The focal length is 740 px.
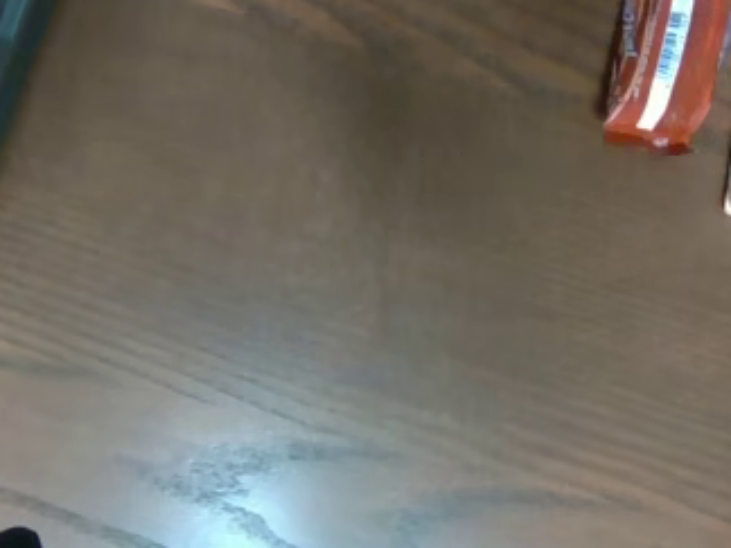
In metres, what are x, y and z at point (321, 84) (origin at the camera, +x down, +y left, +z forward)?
(-0.088, 0.020, 0.348)

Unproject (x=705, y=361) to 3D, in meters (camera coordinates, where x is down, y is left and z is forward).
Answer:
(0.043, -0.167, 0.351)

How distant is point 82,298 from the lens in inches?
13.33

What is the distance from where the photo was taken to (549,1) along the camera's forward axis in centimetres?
35.4

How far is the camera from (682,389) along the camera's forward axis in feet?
1.15

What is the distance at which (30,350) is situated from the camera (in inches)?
13.24

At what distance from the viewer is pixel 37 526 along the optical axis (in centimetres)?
33.3

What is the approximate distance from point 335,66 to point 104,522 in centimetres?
23.6

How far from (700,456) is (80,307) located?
0.997ft

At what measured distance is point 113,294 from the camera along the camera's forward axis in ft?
1.11

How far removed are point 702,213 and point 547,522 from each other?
0.17 metres

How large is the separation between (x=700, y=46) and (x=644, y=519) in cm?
22.2

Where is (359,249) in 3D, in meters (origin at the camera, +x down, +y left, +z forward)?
(-0.011, 0.002, 0.345)

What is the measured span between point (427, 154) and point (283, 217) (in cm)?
7.4

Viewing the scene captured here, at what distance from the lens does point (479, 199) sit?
1.145ft

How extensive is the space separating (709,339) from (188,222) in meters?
0.26

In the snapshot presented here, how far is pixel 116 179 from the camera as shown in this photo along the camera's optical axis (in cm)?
34.1

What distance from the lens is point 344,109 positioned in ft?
1.14
